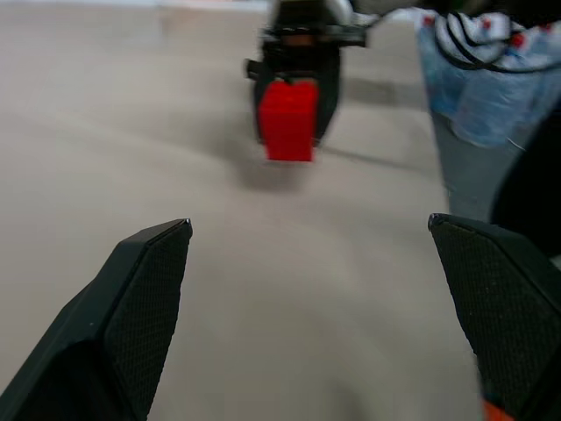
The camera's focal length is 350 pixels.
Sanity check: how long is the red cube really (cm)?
4.7
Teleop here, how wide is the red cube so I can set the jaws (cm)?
3.1
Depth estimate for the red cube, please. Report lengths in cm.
19.3
